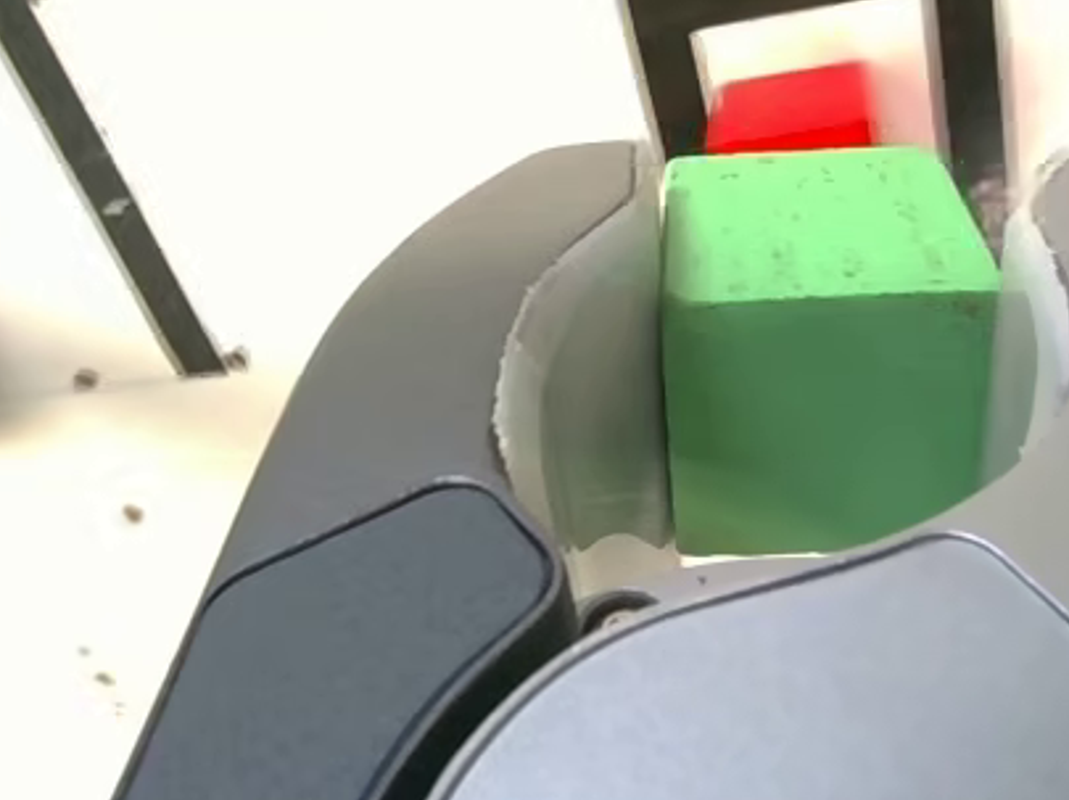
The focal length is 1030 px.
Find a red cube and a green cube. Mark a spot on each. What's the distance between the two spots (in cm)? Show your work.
Red cube: at (790, 106), depth ≈ 26.3 cm
Green cube: at (827, 339), depth ≈ 11.2 cm
Gap across the image ≈ 4.9 cm
Depth gap = 26.3 - 11.2 = 15.1 cm
Straight-line distance = sqrt(gap across the image^2 + depth gap^2) = sqrt(4.9^2 + 15.1^2) = 15.9 cm
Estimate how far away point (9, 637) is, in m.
0.46
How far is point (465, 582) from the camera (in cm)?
6.8
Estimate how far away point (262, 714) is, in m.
0.06
